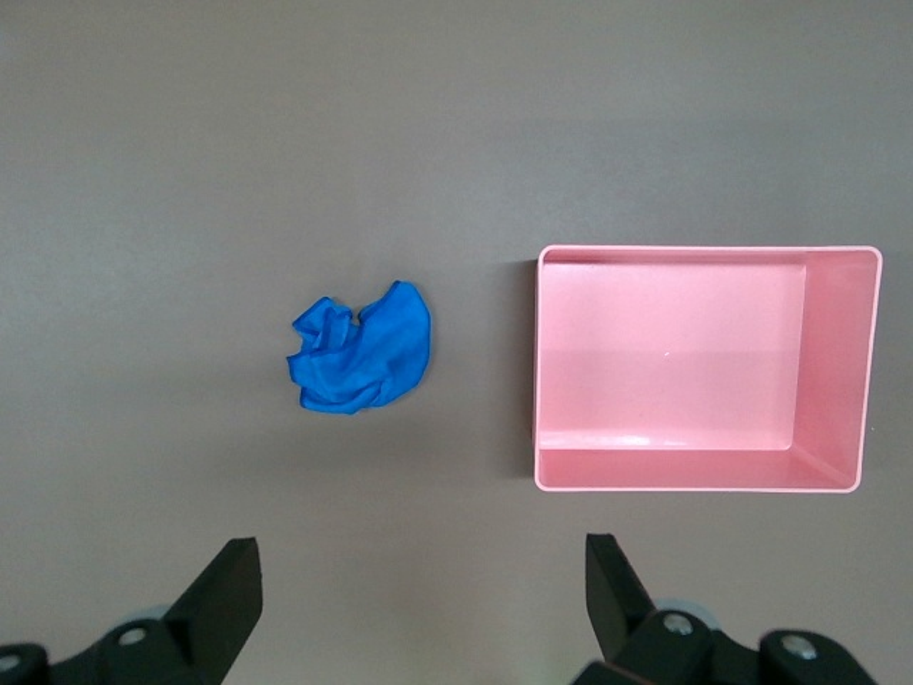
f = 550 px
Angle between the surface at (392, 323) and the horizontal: 8°
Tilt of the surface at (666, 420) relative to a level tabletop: 1°
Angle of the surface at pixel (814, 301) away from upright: 7°
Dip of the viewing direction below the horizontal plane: 82°
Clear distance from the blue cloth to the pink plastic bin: 11.6 cm
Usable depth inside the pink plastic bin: 9.2 cm
